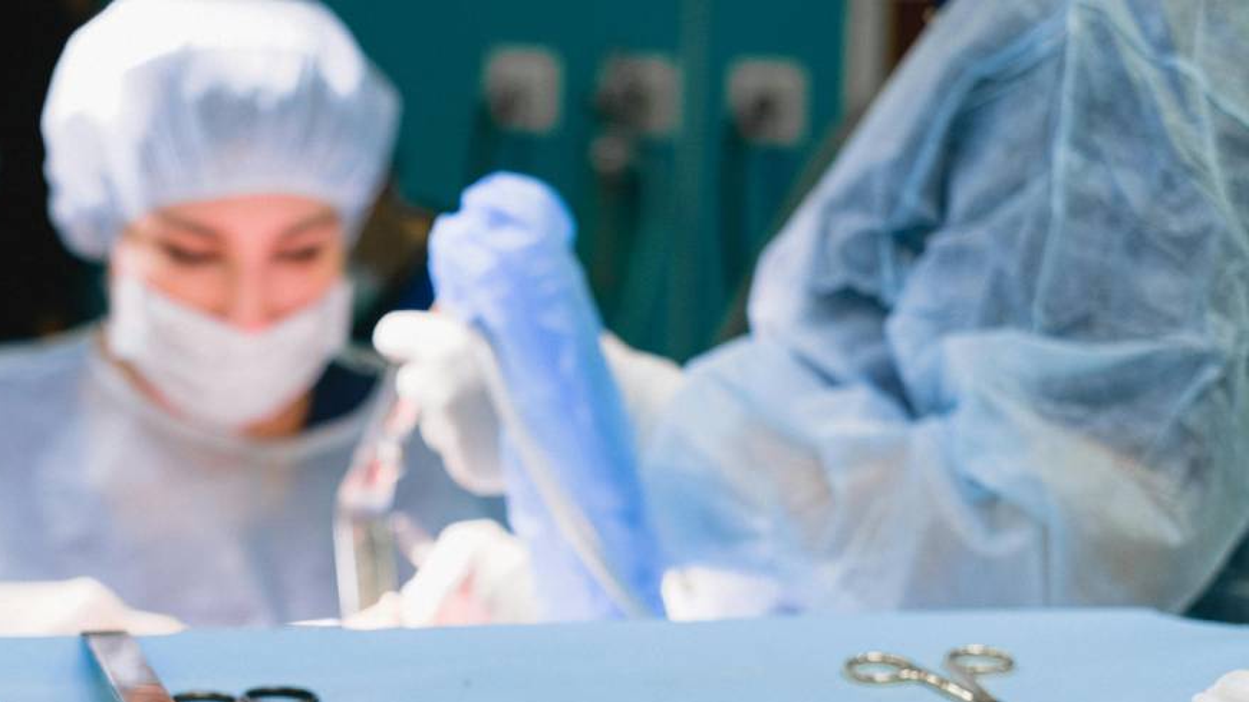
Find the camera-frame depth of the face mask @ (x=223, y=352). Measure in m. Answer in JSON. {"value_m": 1.98}
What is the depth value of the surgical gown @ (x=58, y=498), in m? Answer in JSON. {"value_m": 2.06}
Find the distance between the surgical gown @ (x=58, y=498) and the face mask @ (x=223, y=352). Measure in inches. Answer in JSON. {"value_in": 6}
